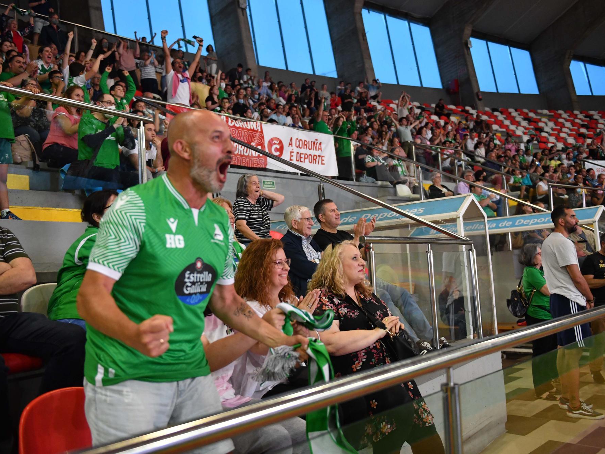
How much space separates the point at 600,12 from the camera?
2214 cm

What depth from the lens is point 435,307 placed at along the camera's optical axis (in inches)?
192

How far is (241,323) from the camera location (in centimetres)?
189

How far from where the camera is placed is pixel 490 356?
15.6 feet

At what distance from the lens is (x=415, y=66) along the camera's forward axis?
74.7ft

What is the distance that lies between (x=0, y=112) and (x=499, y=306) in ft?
22.8

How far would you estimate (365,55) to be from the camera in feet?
65.1

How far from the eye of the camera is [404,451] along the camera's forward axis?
72.1 inches

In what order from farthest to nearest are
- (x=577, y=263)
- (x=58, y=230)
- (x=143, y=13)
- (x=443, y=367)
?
1. (x=143, y=13)
2. (x=577, y=263)
3. (x=58, y=230)
4. (x=443, y=367)

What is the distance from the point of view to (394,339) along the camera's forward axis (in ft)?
10.1

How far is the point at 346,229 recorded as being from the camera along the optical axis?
636 centimetres

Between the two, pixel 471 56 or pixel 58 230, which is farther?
pixel 471 56

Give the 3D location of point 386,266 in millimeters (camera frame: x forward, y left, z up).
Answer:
(4656, -684, -325)

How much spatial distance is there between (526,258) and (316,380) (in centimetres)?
469

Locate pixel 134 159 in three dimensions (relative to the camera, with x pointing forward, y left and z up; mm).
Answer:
(4691, 1381, 553)

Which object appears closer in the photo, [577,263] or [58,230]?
[58,230]

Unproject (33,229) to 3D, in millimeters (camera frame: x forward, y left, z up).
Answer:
(3989, 1890, -17)

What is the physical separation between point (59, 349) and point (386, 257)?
272cm

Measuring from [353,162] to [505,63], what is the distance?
1812cm

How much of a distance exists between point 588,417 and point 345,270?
1.34 metres

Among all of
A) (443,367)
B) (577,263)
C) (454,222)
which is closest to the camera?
(443,367)

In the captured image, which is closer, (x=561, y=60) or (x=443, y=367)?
(x=443, y=367)

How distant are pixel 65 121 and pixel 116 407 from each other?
3.30 metres
